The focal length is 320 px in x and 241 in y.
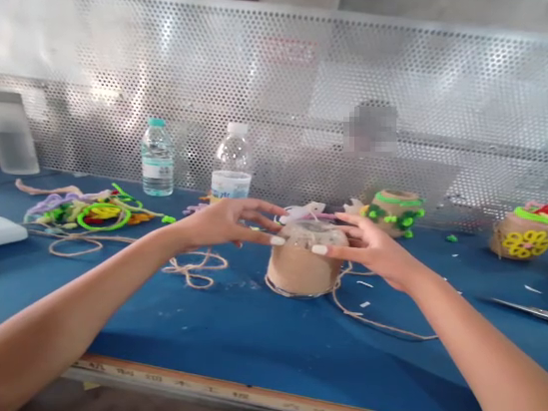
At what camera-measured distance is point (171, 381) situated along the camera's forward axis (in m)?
0.251

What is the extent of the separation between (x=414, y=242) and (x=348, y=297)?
0.348 metres

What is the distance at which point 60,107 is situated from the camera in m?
0.837

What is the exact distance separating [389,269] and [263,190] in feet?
2.153

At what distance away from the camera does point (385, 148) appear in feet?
4.189

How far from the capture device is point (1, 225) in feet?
1.529

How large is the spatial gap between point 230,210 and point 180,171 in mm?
532

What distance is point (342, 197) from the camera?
0.834 metres

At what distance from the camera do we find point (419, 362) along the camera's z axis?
0.281 m

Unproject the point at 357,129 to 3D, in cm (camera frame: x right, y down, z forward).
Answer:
(33.0, -38.5, 129.2)

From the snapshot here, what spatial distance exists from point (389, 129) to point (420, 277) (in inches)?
45.71

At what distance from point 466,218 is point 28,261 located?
3.123 ft

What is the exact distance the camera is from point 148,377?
0.255m

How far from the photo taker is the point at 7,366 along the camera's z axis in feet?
0.718

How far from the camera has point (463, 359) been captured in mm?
246

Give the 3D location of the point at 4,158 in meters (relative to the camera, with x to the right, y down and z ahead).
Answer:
(-0.630, -0.140, 0.801)

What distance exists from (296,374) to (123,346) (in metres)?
0.159

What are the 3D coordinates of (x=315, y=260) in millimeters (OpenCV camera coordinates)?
(48, 82, 347)
